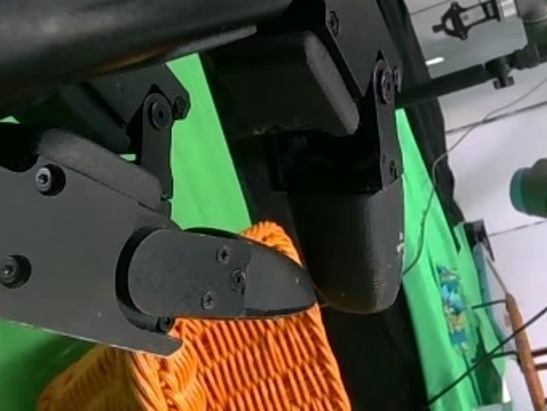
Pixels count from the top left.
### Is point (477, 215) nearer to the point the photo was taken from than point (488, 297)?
No

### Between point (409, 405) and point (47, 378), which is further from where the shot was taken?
Point (409, 405)

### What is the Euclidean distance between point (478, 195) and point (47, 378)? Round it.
169 centimetres

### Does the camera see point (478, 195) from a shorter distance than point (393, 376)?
No

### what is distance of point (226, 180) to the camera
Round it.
54 centimetres

